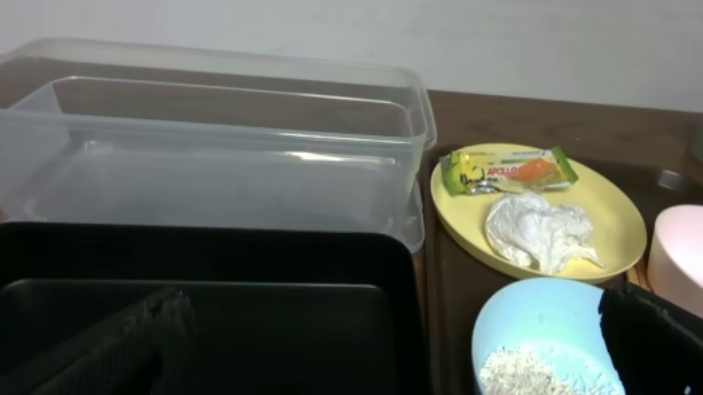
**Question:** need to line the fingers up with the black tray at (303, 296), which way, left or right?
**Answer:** Left.

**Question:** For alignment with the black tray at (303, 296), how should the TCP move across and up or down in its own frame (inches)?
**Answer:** 2.4 inches to the left; 5.7 inches down.

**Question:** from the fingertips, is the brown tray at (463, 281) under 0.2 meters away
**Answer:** No.

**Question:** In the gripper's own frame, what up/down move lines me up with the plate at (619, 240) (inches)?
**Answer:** 6.2 inches down.

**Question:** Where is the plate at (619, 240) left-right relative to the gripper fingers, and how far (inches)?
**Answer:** 7.7 inches to the right.

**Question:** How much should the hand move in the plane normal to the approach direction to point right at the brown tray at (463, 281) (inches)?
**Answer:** 2.0 inches to the right; 6.1 inches down.

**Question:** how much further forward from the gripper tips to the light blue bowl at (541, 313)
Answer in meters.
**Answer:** 0.140 meters.

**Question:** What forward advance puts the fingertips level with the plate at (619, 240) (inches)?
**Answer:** 9.2 inches.

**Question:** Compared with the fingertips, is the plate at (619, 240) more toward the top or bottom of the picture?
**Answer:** Top.

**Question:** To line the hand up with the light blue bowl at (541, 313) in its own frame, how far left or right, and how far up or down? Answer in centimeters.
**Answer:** 9.7 centimeters to the right; 14.7 centimeters down.

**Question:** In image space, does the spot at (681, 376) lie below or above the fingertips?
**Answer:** Below.

